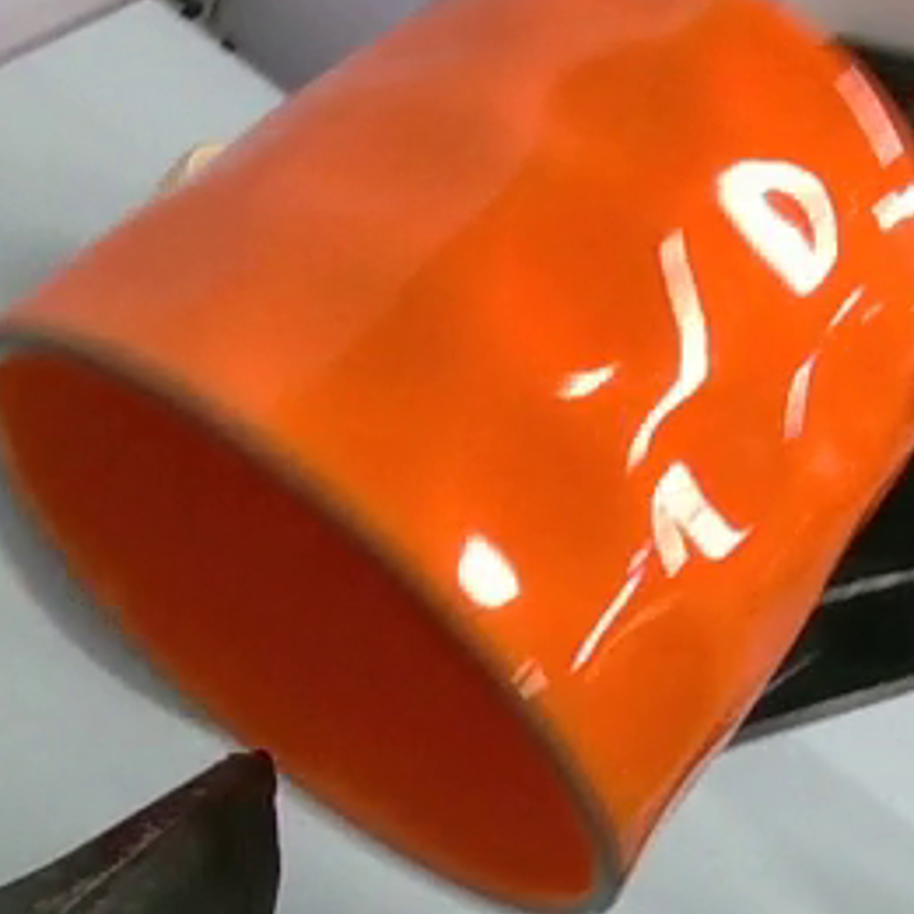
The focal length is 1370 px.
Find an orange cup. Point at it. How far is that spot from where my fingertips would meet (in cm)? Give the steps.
Where the fingertips would meet: pixel (622, 779), depth ≈ 14.9 cm
Orange cup: pixel (467, 428), depth ≈ 11.7 cm
Ahead = object depth - fingertip depth = 11.7 - 14.9 = -3.2 cm
Right of the fingertips ≈ -1.3 cm
Down from the fingertips ≈ -3.4 cm
Straight-line distance = √(ahead² + right² + down²) = √((-3.2)² + (-1.3)² + (-3.4)²) = 4.8 cm
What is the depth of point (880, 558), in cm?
24.1
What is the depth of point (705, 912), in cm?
64.3
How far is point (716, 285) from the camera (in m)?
0.133
